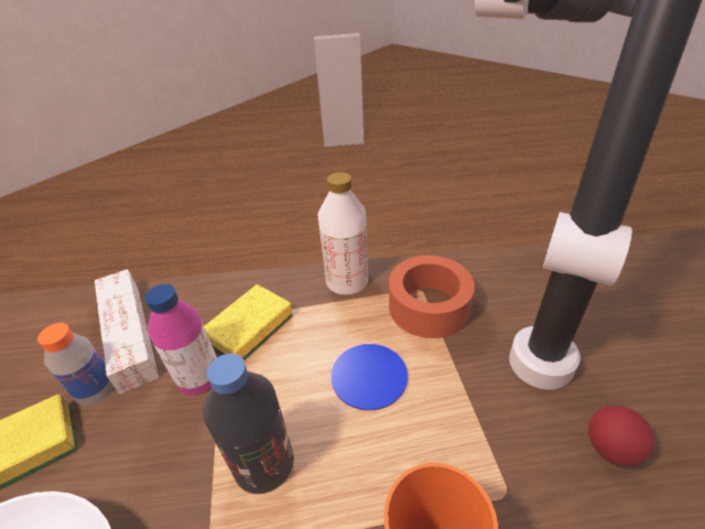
From where the picture was taken, the spot at pixel (262, 203) is about 83.9 in away.
Along the camera's viewing axis, the ball at (621, 435) is 16.2 in out.
The picture puts the bottle at (344, 237) at a depth of 22.6 in.
Taking depth into account, the spot at pixel (373, 223) and the ball at (621, 435) are 62.8 in apart.
The distance of the spot at pixel (390, 321) from the bottle at (344, 237) is about 5.2 in.
Measured from the camera, the spot at pixel (246, 395) is 14.1 in away.
The spot at pixel (642, 421) has a depth from the camera of 16.4 in.
The distance between the lens and the spot at pixel (423, 277) is 24.7 in.
